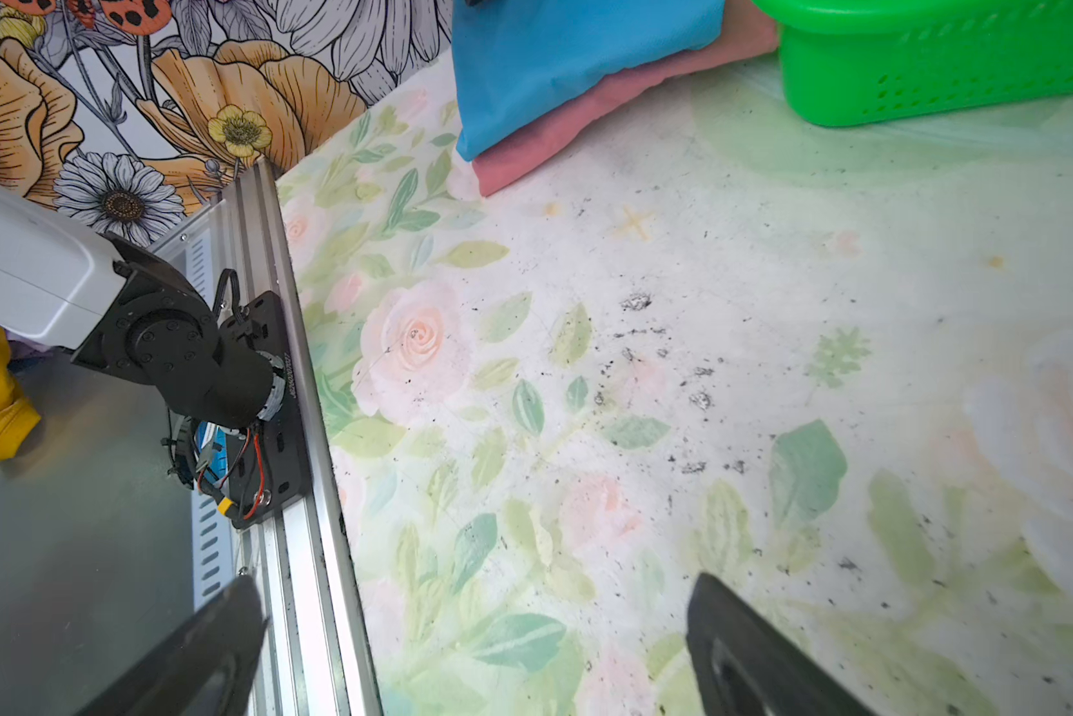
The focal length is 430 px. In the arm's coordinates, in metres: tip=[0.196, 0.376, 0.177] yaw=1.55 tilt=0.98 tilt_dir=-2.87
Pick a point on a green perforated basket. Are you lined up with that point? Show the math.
Green perforated basket: pixel (917, 29)
Spot straight below the gripper: (590, 585)
Gap right in the image ≈ 0.186 m
Gap up in the image ≈ 0.214 m
Image right, in the arm's axes = (cos(yaw), sin(yaw)) = (cos(1.55), sin(1.55)) = (0.021, 1.000)
Image up, in the arm's axes = (-sin(yaw), cos(yaw)) = (-1.000, 0.021)
Move = gap right × image right + gap up × image up = 0.186 × (0.021, 1.000) + 0.214 × (-1.000, 0.021) = (-0.210, 0.190) m
New position = tip + move = (0.196, 0.376) + (-0.210, 0.190) = (-0.014, 0.566) m
Distance to move = √((-0.210)² + 0.190²) = 0.283 m
Lined up (within 0.02 m)? 0.283 ≥ 0.02, so no
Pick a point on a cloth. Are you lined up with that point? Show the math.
Cloth: pixel (616, 4)
Spot straight below the gripper: (590, 585)
Gap right in the image ≈ 0.067 m
Gap up in the image ≈ 0.300 m
Image right, in the arm's axes = (cos(yaw), sin(yaw)) = (cos(1.55), sin(1.55)) = (0.021, 1.000)
Image up, in the arm's axes = (-sin(yaw), cos(yaw)) = (-1.000, 0.021)
Move = gap right × image right + gap up × image up = 0.067 × (0.021, 1.000) + 0.300 × (-1.000, 0.021) = (-0.299, 0.073) m
New position = tip + move = (0.196, 0.376) + (-0.299, 0.073) = (-0.103, 0.449) m
Distance to move = √((-0.299)² + 0.073²) = 0.308 m
Lined up (within 0.02 m)? 0.308 ≥ 0.02, so no
